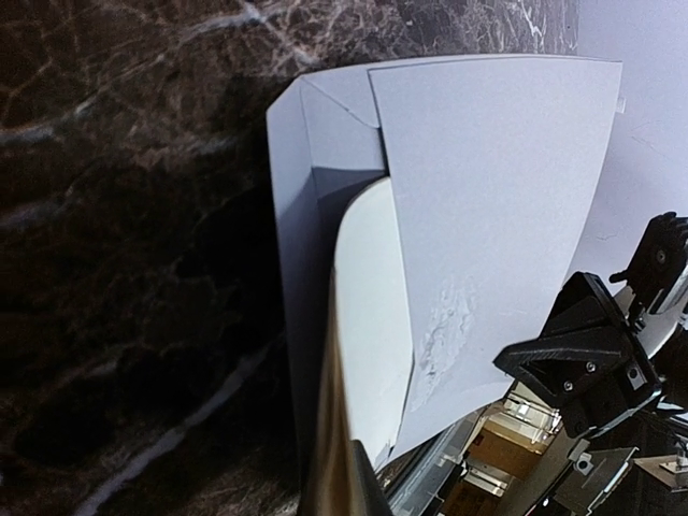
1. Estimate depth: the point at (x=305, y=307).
0.082 meters
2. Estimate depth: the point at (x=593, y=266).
0.626 meters
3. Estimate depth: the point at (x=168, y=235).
0.055 meters
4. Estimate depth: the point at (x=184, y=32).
0.044 meters
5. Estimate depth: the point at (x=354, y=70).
0.069 meters
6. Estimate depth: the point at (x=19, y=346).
0.039 meters
